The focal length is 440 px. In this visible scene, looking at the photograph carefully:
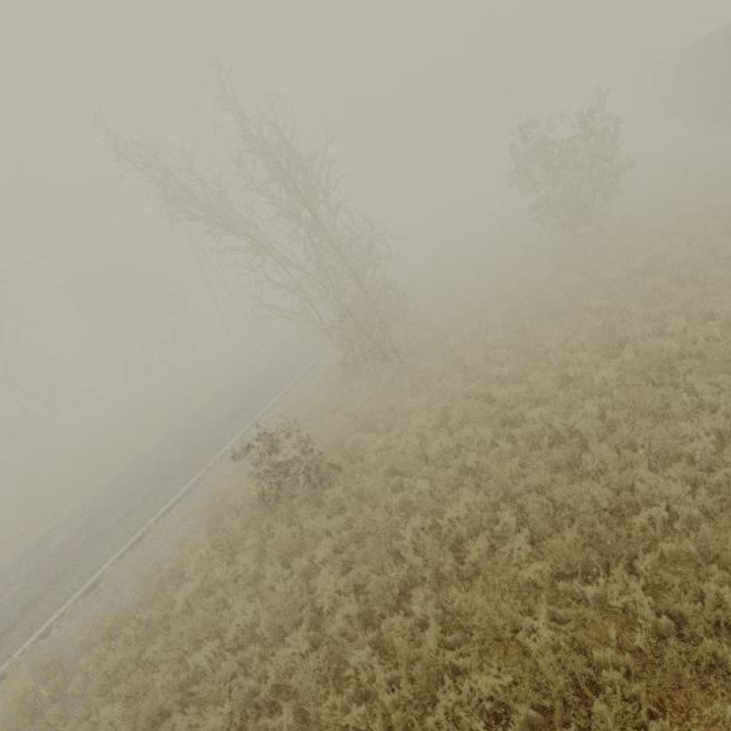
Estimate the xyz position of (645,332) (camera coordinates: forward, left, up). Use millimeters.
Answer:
(9996, -6657, 774)

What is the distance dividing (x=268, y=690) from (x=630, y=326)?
36.5 ft

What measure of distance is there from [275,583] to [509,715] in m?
4.43

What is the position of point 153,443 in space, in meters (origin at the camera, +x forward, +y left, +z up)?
(22.57, 10.66, -3.92)

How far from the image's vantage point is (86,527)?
50.4 ft

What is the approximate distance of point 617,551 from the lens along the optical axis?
5.68 m

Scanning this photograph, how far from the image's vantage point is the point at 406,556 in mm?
7214

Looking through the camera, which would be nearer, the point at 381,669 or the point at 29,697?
the point at 381,669

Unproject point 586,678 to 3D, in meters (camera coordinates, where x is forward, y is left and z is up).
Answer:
(4.53, -2.36, -3.34)

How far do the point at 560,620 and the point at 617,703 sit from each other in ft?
4.23

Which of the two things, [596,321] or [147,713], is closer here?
[147,713]

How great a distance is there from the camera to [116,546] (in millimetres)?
13117

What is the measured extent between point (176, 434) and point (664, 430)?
19750 millimetres

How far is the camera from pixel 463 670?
18.0 feet

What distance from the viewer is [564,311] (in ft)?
43.5

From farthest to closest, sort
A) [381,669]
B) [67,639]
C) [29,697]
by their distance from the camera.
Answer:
[67,639] → [29,697] → [381,669]

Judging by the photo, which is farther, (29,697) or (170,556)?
(170,556)

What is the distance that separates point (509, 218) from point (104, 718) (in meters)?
33.4

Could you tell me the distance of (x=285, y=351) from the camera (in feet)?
85.9

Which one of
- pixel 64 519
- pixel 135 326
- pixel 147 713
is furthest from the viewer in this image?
pixel 135 326

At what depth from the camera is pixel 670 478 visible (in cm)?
641

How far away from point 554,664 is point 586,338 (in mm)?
7877
